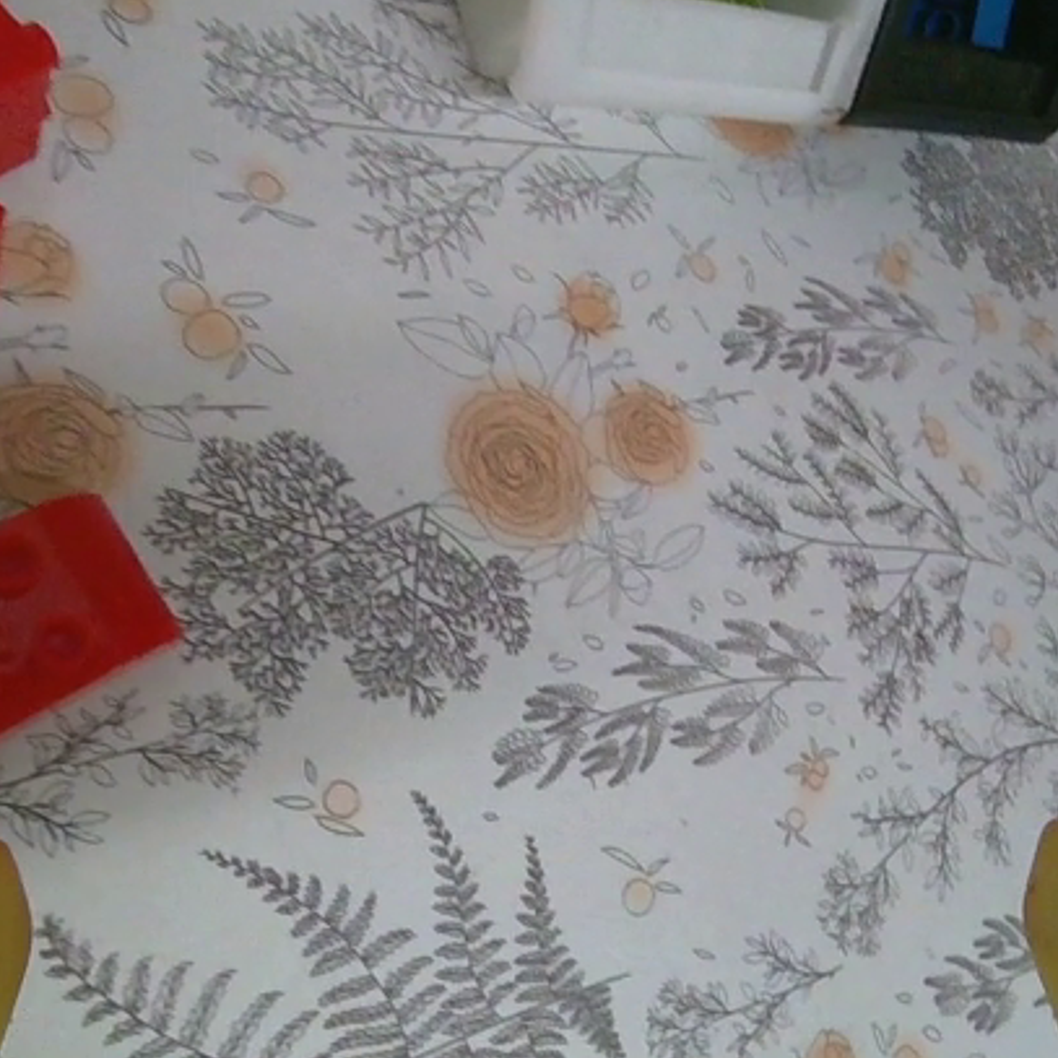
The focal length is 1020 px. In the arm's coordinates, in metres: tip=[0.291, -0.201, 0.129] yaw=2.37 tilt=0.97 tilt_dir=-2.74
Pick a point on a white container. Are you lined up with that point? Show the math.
White container: pixel (567, 40)
Going straight down, the gripper lands at: (222, 915)
Gap right in the image ≈ 0.052 m
Gap up in the image ≈ 0.197 m
Image right, in the arm's axes = (cos(yaw), sin(yaw)) = (cos(2.37), sin(2.37)) = (-0.717, 0.697)
Image up, in the arm's axes = (-sin(yaw), cos(yaw)) = (-0.697, -0.717)
Move = gap right × image right + gap up × image up = 0.052 × (-0.717, 0.697) + 0.197 × (-0.697, -0.717) = (-0.175, -0.105) m
New position = tip + move = (0.291, -0.201) + (-0.175, -0.105) = (0.116, -0.306) m
Length of the move = √((-0.175)² + (-0.105)²) = 0.204 m
Lined up (within 0.02 m)? 0.204 ≥ 0.02, so no
